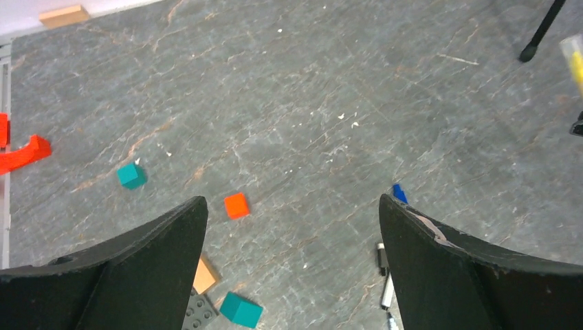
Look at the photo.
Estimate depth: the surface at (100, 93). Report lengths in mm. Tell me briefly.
The surface at (100, 93) is at a depth of 484 millimeters.

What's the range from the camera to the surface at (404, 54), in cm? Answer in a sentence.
The estimated depth of the surface at (404, 54) from the camera is 50.1 centimeters.

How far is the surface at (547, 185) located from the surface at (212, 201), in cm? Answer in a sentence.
The segment joining the surface at (547, 185) and the surface at (212, 201) has a length of 47.2 centimeters.

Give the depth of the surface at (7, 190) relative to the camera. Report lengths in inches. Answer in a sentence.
The distance from the camera to the surface at (7, 190) is 16.7 inches.

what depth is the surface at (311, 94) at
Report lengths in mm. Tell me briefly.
The depth of the surface at (311, 94) is 475 millimeters.

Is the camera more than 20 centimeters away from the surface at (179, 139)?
yes

